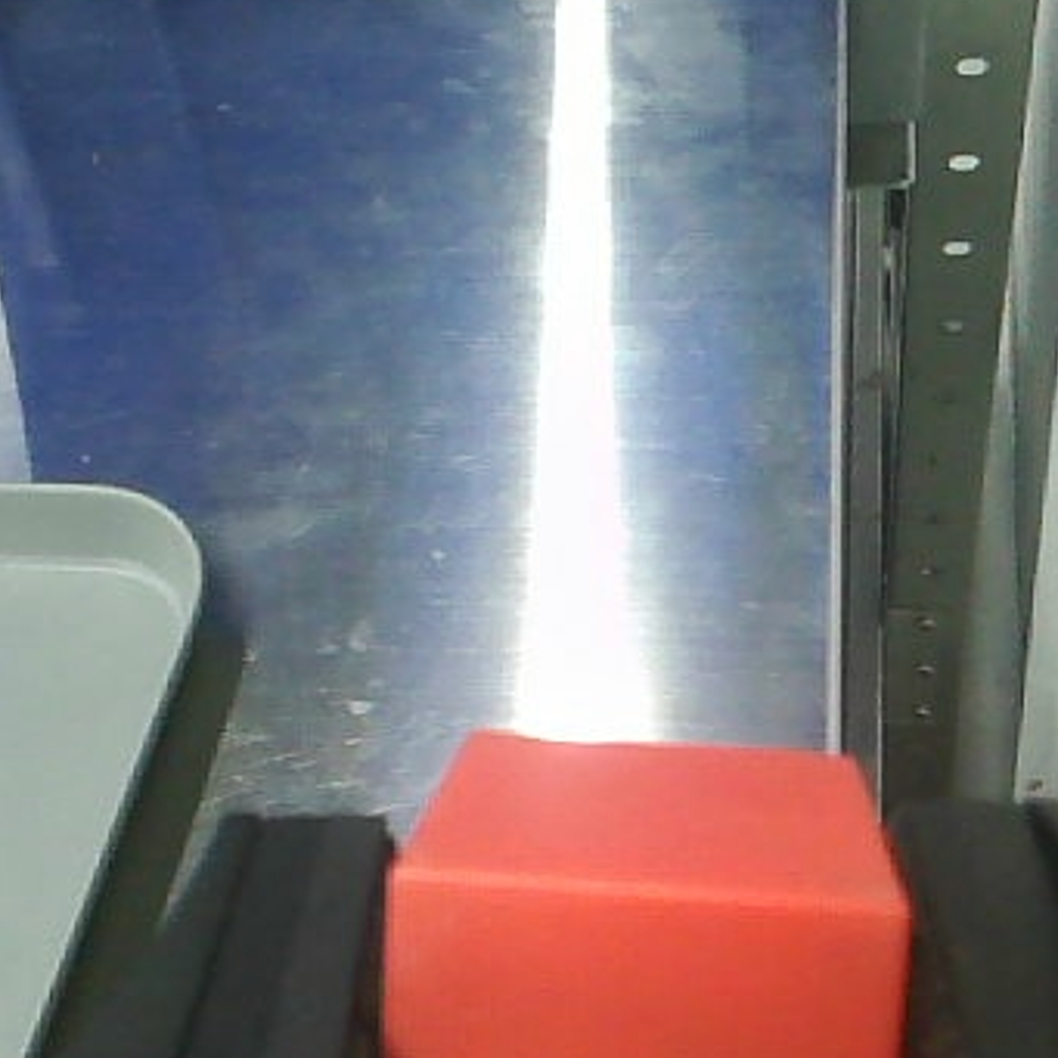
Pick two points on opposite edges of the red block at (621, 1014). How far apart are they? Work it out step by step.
Actual span ≈ 3.2 cm
Edges: (386, 1014), (901, 1014)
Span in the image = 901 - 386 = 515 px
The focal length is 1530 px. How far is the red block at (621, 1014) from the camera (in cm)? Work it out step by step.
Distance = focal length × actual span / span in the image = 1530 × 3.2 / 515 = 9.5 cm
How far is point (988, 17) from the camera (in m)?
0.653
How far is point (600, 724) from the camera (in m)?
0.310
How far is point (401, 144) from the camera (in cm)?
44.4
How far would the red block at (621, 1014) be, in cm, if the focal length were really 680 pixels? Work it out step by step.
Distance = focal length × actual span / span in the image = 680 × 3.2 / 515 = 4.2 cm
